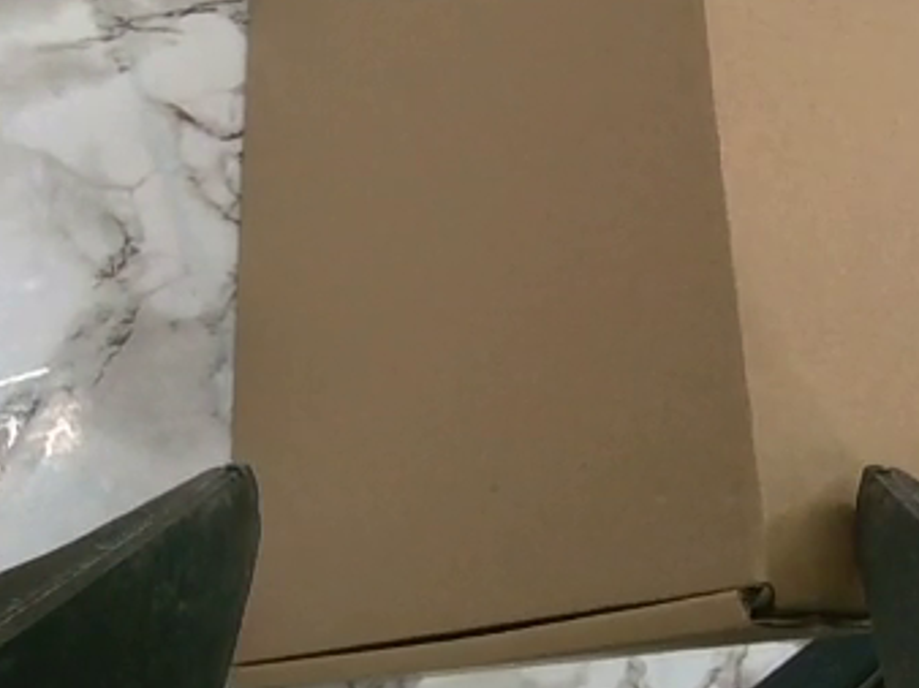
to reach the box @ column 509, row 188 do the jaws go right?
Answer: No.
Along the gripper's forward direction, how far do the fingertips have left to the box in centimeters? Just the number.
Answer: 7.3
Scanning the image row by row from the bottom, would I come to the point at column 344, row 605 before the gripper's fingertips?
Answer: Yes.
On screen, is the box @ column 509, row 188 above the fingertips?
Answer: Yes.
